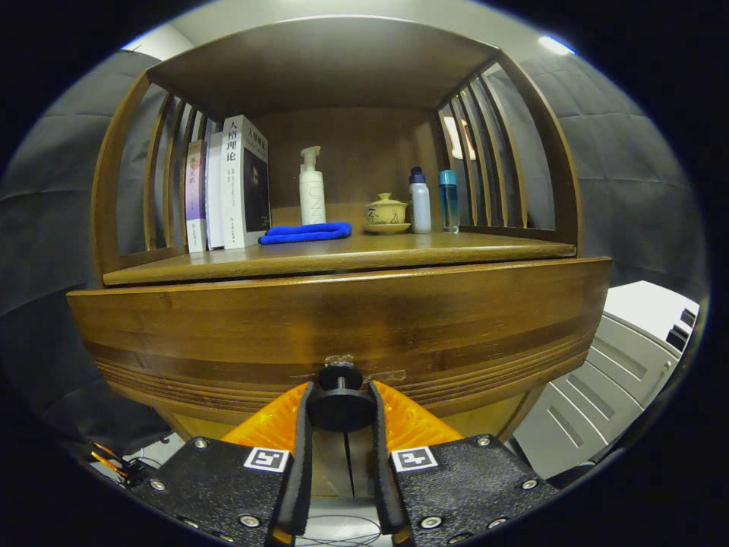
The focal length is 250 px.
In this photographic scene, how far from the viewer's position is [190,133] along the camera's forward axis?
29.9cm

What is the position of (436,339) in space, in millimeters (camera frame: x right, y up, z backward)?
(49, -51, -159)

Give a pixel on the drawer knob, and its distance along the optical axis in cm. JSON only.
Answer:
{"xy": [340, 405], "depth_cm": 11.2}

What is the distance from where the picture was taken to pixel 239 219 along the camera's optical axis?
1.087 feet

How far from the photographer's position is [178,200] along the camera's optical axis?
0.316 m

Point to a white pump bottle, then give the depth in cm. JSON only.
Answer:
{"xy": [312, 188], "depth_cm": 40.0}

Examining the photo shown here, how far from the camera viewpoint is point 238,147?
303mm

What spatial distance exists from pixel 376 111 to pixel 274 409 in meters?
0.645

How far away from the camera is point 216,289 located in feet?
0.453

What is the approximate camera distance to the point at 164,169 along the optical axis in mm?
266

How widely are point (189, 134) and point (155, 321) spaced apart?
401 millimetres

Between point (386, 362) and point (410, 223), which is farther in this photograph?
point (410, 223)

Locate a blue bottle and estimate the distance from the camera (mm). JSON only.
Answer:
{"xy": [449, 201], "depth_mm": 454}

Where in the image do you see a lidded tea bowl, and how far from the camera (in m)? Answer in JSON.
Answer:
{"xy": [386, 211], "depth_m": 0.412}

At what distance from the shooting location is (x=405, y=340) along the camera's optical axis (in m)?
0.156

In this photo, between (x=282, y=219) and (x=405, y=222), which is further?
(x=282, y=219)

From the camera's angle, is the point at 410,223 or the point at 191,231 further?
the point at 410,223

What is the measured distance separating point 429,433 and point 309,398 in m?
0.069

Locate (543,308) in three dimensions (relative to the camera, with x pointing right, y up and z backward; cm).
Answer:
(14.9, -3.1, -16.5)

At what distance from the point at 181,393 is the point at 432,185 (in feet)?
1.994

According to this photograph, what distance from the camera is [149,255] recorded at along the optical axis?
247mm

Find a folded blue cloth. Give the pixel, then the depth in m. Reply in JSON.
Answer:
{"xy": [306, 232], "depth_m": 0.370}
